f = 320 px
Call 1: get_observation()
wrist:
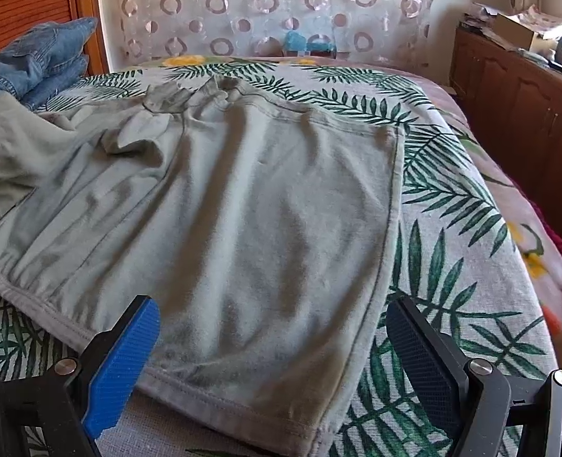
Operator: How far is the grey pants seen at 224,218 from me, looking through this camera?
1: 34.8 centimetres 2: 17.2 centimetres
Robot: 2
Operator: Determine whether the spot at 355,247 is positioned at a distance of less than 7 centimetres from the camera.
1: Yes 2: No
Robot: 2
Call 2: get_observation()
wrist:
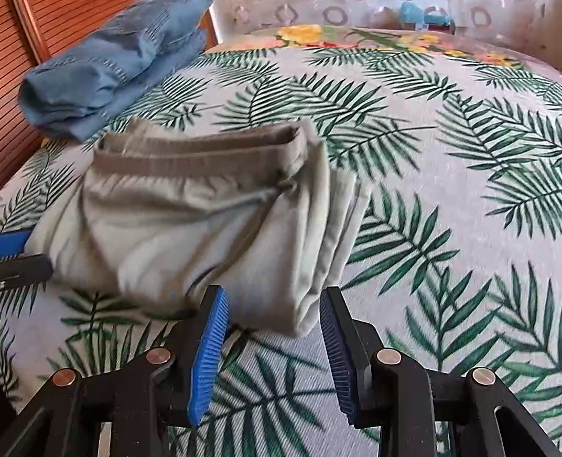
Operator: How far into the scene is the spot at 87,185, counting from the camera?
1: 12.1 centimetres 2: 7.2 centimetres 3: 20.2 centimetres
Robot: 3
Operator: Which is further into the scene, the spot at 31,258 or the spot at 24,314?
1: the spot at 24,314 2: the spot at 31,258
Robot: 1
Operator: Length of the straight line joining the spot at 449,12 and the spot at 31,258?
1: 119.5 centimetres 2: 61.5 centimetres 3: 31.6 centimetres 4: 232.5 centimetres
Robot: 4
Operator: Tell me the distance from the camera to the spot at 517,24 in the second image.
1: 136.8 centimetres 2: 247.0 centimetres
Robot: 1
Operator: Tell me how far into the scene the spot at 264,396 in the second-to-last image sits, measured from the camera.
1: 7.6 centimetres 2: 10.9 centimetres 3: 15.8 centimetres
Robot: 2
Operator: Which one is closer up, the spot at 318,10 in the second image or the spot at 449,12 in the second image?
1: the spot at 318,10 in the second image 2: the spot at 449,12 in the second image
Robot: 2
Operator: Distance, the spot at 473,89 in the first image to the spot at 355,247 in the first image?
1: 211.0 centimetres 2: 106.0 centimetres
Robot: 1
